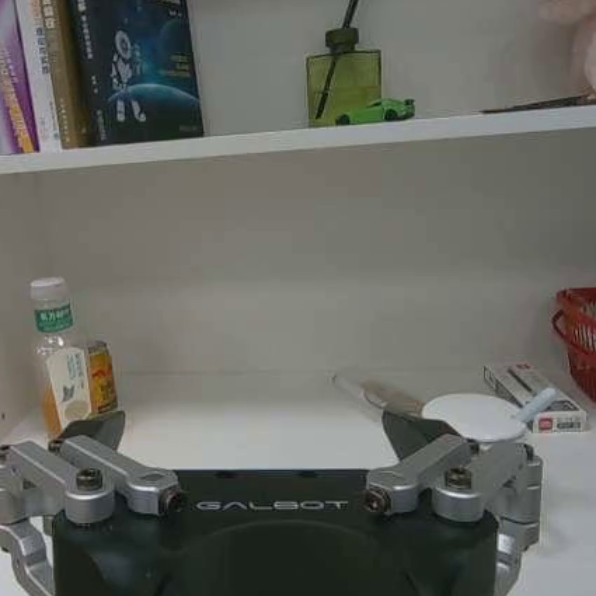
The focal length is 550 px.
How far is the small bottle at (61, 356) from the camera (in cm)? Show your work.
Physical span ≈ 5.6 cm
Edge pixels: (35, 358), (87, 355)
Apparent span = √((87 − 35)² + (358 − 355)²) = 52 px
Depth = focal length × physical span ÷ apparent span = 550 × 5.6 ÷ 52 = 59.2 cm
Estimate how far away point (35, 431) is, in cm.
69.1
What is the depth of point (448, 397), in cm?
49.0
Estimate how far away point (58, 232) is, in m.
0.805
